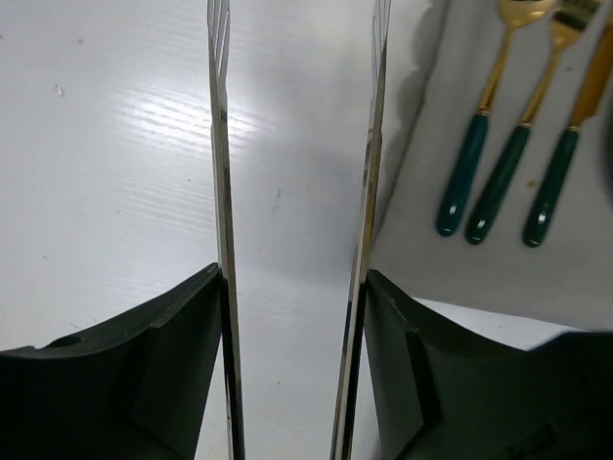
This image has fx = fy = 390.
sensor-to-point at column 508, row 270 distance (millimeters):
278
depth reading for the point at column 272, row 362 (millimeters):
303
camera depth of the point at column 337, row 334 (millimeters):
298
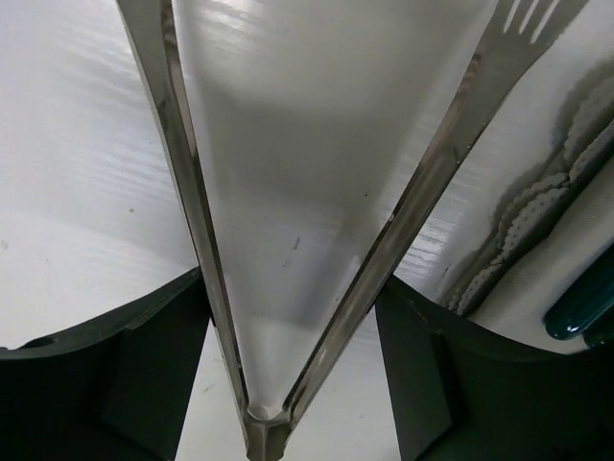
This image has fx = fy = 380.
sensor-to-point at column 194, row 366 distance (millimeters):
128
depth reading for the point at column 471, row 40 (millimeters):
105
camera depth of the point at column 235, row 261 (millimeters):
150
